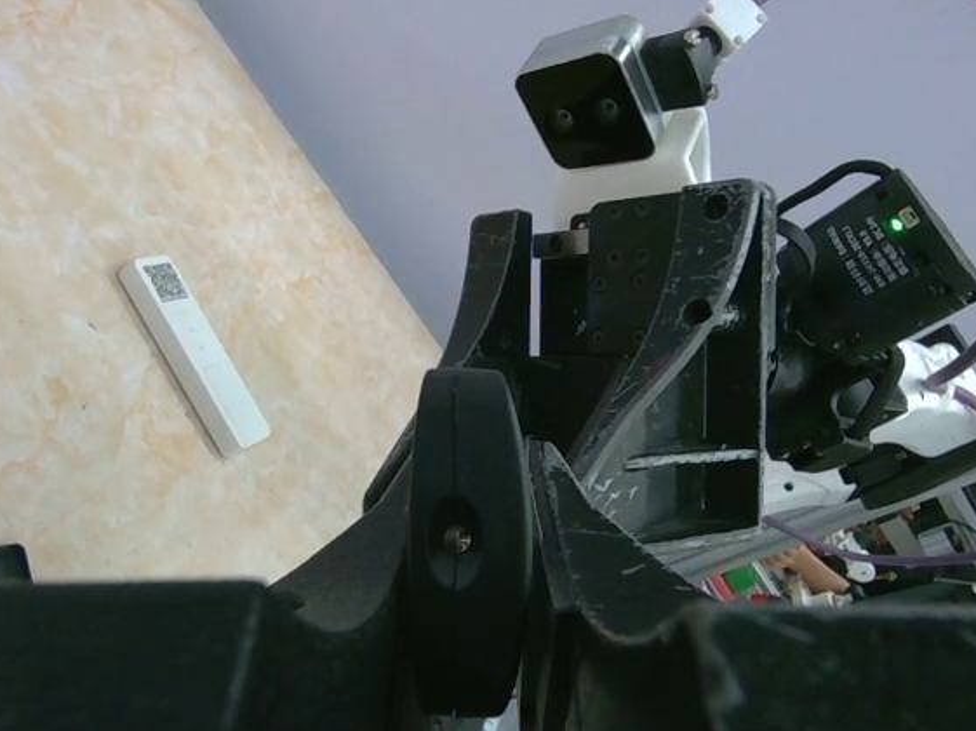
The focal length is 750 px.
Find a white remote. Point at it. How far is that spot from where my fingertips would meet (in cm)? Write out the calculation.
Where the fingertips would meet: pixel (487, 458), depth: about 14.9 cm
White remote: pixel (206, 373), depth: about 51.4 cm
Ahead = object depth - fingertip depth = 51.4 - 14.9 = 36.5 cm
Right of the fingertips: about -19.3 cm
Down from the fingertips: about -1.0 cm
Distance = sqrt(ahead^2 + right^2 + down^2) = sqrt(36.5^2 + (-19.3)^2 + (-1.0)^2) = 41.3 cm
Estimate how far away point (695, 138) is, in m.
0.249
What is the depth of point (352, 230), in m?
0.812
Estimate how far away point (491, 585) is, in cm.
8.1
